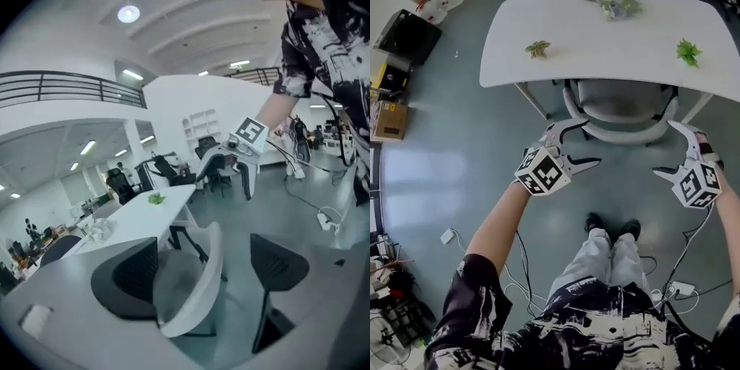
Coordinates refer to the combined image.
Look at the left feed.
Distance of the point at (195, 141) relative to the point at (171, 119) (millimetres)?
Around 1147 mm, point to point.
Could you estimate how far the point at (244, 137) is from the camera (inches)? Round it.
It's roughly 9 in from the lens.
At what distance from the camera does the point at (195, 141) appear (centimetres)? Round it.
About 306 cm.
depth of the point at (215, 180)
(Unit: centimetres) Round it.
The depth is 261 cm.
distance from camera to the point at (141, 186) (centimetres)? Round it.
277 cm from the camera.
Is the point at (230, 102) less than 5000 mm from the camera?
Yes.
